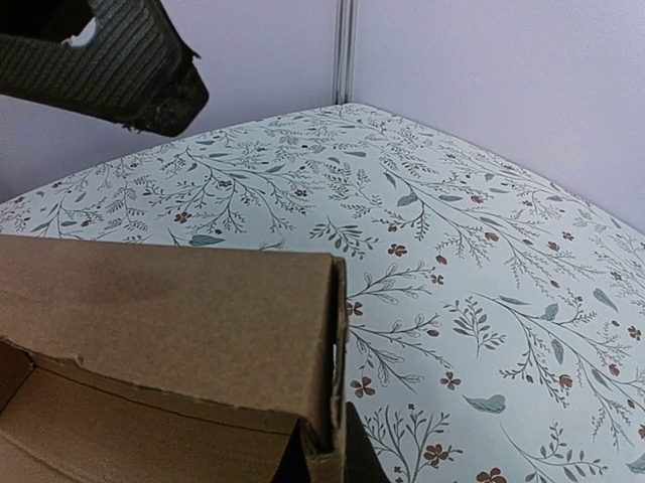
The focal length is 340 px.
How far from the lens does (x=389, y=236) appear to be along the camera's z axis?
307mm

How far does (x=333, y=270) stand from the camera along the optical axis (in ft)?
0.262

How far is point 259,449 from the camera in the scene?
12.2 cm

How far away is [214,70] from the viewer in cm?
51.9

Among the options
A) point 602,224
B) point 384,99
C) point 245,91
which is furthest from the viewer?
point 384,99

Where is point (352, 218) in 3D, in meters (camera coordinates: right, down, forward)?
(0.027, -0.019, 0.328)

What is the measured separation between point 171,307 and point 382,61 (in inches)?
26.63

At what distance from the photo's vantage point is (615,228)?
34.0cm

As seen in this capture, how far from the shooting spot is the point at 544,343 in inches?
8.17

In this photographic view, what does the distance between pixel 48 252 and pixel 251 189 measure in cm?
29.3

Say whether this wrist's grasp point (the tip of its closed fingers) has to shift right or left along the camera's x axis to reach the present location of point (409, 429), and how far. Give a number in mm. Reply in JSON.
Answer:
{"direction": "right", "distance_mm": 46}

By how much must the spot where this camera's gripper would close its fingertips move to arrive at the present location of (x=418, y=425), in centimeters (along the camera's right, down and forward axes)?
(5.1, 5.0, 7.3)

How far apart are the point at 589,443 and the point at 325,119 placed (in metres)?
0.583

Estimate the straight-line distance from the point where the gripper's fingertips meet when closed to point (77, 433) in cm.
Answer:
11.8

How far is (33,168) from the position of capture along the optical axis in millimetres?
381

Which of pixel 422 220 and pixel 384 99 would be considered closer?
pixel 422 220

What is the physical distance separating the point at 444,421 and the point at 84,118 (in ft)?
1.849

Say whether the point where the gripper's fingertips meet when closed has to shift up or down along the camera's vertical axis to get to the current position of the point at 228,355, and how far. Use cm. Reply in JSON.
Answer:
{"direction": "up", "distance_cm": 3.2}

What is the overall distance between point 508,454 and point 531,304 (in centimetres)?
13.2

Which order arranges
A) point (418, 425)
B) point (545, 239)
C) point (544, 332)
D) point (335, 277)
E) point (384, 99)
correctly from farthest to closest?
point (384, 99) → point (545, 239) → point (544, 332) → point (418, 425) → point (335, 277)

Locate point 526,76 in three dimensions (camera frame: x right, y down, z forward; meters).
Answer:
(0.301, -0.241, 0.411)

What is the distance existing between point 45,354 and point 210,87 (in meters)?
0.571

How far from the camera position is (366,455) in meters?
0.065

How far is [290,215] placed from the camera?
1.084 ft

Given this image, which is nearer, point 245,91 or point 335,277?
point 335,277

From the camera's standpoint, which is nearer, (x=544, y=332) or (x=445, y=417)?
(x=445, y=417)

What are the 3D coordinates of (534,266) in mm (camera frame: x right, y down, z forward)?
(195, 25, 278)
